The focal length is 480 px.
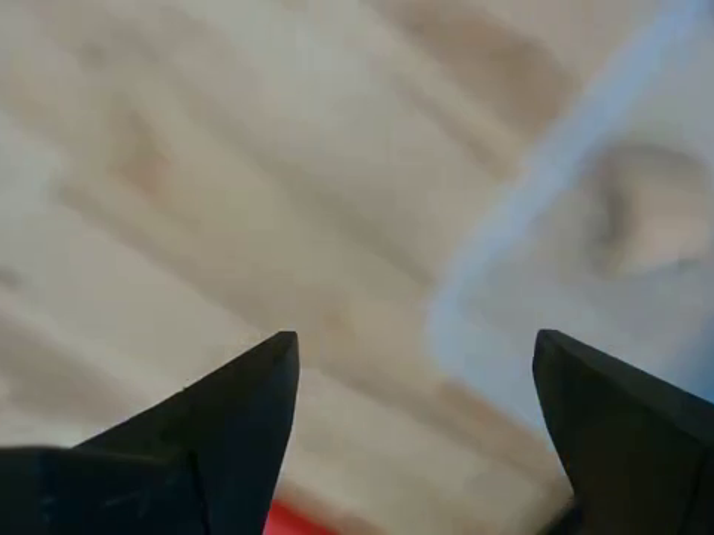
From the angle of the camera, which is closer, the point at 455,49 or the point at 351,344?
the point at 455,49

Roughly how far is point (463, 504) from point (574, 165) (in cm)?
19.5

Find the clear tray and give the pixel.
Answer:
[635,223]

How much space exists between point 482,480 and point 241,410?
0.237m

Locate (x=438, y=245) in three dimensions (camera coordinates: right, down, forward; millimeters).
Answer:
(40, -10, 235)

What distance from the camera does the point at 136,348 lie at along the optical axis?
0.848 feet

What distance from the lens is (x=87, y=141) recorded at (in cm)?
23.1

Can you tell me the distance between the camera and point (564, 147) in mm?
218

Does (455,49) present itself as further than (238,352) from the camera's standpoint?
No

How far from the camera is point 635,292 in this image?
23.5 centimetres

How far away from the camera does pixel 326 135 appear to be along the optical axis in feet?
0.735

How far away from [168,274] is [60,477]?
220mm

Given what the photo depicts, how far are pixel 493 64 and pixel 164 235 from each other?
0.571ft

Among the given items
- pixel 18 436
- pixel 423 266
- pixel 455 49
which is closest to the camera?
pixel 455 49

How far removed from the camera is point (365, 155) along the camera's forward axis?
0.739ft

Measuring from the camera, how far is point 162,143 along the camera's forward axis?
0.229m

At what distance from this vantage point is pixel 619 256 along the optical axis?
0.230 meters

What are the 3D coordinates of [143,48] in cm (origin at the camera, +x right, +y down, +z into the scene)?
(-9.5, -9.8, 21.8)
